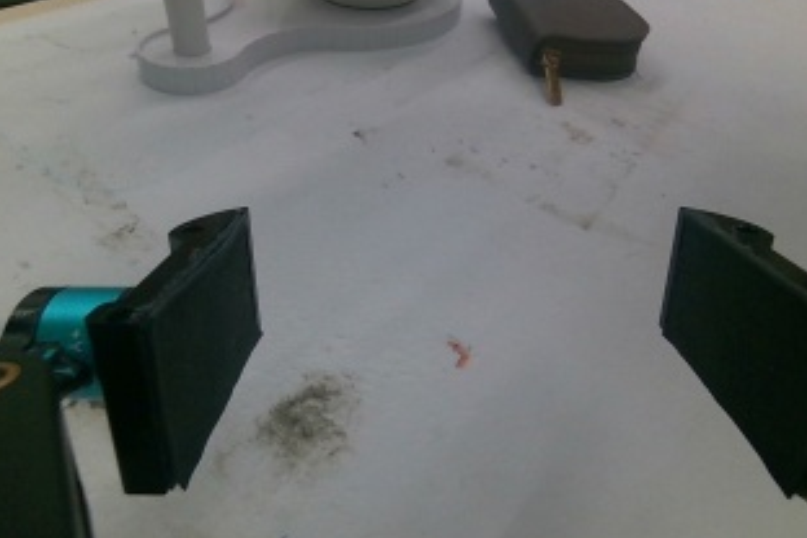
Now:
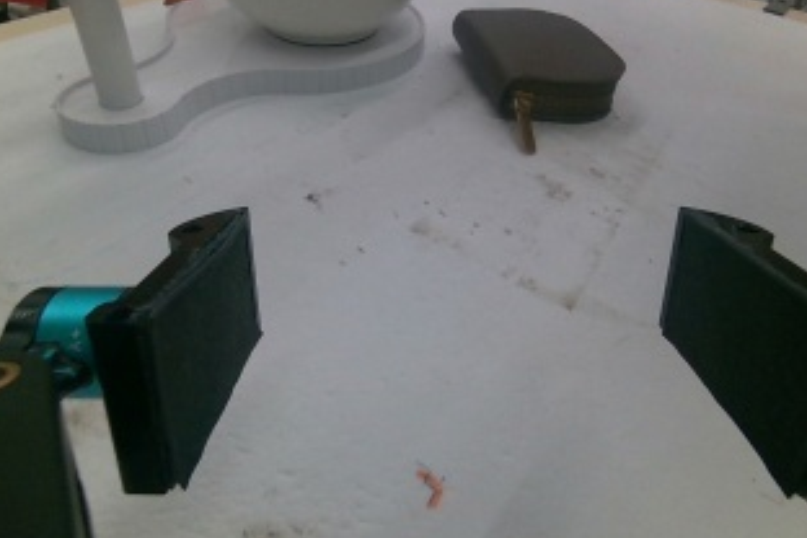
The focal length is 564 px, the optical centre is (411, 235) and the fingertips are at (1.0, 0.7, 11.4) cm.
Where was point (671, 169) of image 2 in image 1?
[688, 121]
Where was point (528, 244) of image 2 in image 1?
[551, 177]
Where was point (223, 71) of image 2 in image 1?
[279, 28]
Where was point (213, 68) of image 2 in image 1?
[270, 25]
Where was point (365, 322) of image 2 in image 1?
[405, 231]
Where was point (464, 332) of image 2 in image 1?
[491, 242]
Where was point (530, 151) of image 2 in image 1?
[557, 102]
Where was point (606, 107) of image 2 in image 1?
[630, 67]
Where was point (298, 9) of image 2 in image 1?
out of view
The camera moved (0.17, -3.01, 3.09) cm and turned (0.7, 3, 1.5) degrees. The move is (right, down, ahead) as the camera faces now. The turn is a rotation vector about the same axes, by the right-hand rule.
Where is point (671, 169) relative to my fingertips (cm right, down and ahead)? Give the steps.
In image 1: (688, 121)
Lens distortion: small
With the camera's turn undone = (688, 121) rotated by (-0.7, -3, -1.5) degrees = (649, 124)
Disparity in y = 124 - 169 = -45 px
Pixels from centre = 124 - 235 = -111 px
Depth = (focal length * move down - pixels from centre * move ahead) / disparity = (564 * (-3.01) - (-111) * 3.09) / (-45) = (-1697.64 - (-342.99)) / (-45) = -1354.65 / (-45) = 30.1 cm
Right of the camera = (x - centre x) * depth / focal length = (671 - 411) * 30.1 / 564 = 13.9 cm
Down from the camera = (y - centre y) * depth / focal length = (169 - 235) * 30.1 / 564 = -3.5 cm
Offset = (right, down, depth) - fingertips = (13.9, -3.5, 30.1) - (1.0, 0.7, 11.4) = (12.9, -4.2, 18.7) cm
Between the fingers? no
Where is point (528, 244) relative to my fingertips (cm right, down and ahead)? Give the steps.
In image 1: (551, 177)
Lens distortion: small
With the camera's turn undone = (551, 177) rotated by (-0.7, -3, -1.5) degrees = (518, 181)
Disparity in y = 181 - 244 = -63 px
Pixels from centre = 181 - 235 = -54 px
Depth = (focal length * move down - pixels from centre * move ahead) / disparity = (564 * (-3.01) - (-54) * 3.09) / (-63) = (-1697.64 - (-166.86)) / (-63) = -1530.78 / (-63) = 24.3 cm
Right of the camera = (x - centre x) * depth / focal length = (528 - 411) * 24.3 / 564 = 5.0 cm
Down from the camera = (y - centre y) * depth / focal length = (244 - 235) * 24.3 / 564 = 0.4 cm
Offset = (right, down, depth) - fingertips = (5.0, 0.4, 24.3) - (1.0, 0.7, 11.4) = (4.0, -0.3, 12.9) cm
Between the fingers? no
